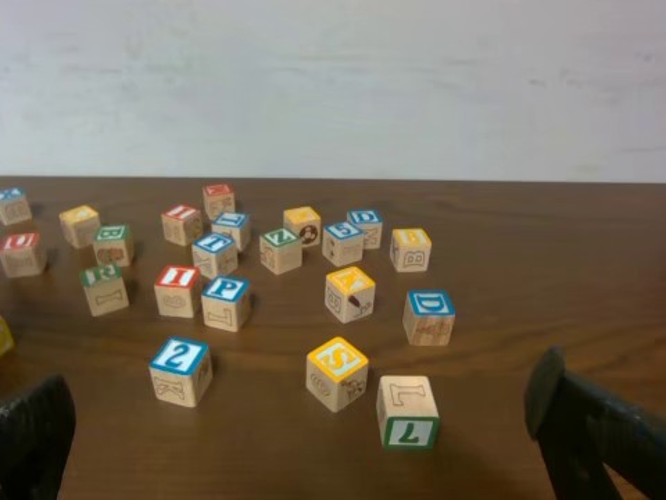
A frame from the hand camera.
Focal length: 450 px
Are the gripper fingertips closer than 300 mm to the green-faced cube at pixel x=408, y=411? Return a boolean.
True
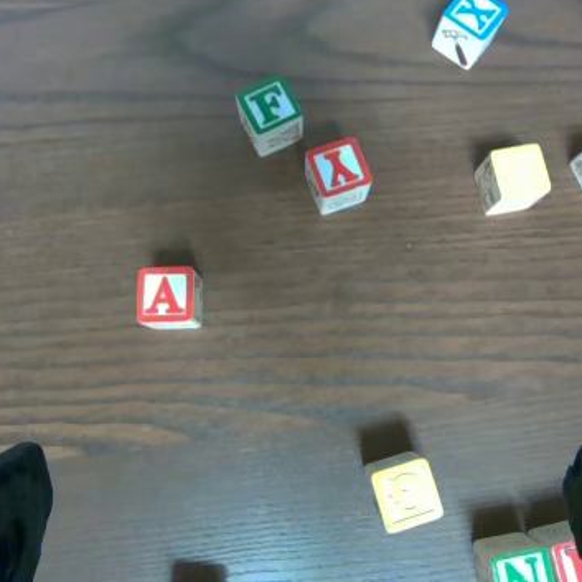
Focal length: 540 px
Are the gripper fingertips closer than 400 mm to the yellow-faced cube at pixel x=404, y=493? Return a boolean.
True
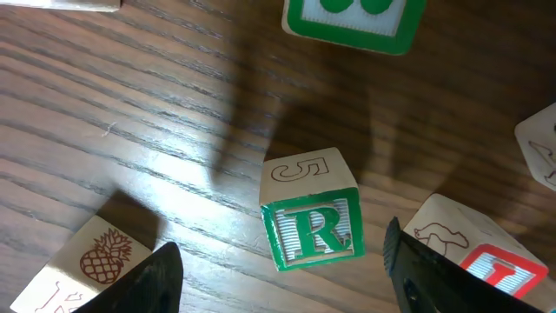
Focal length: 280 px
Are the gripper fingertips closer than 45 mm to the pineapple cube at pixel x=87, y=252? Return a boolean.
False
